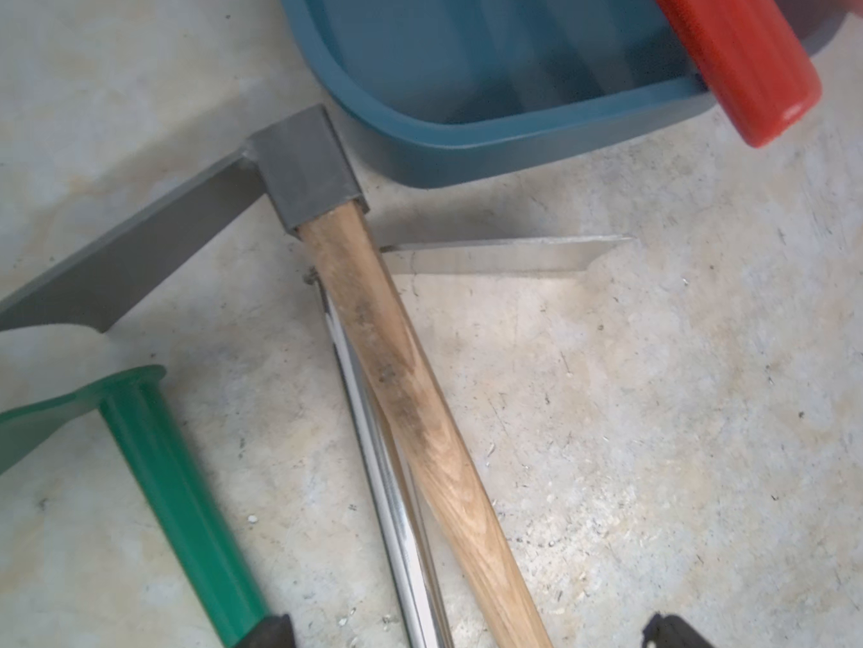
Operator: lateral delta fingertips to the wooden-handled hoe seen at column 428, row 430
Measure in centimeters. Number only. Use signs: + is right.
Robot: -1.1
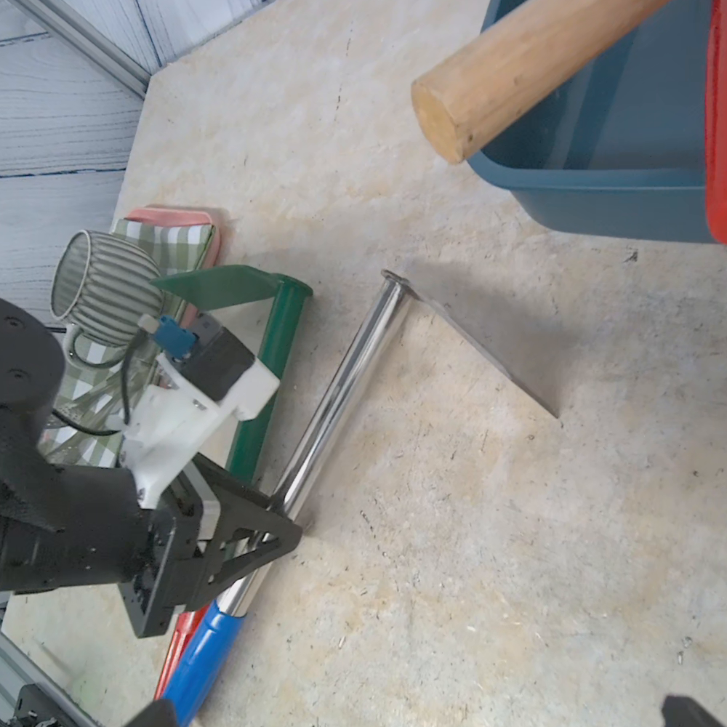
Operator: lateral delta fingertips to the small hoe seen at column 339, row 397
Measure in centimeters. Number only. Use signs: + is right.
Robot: -5.9
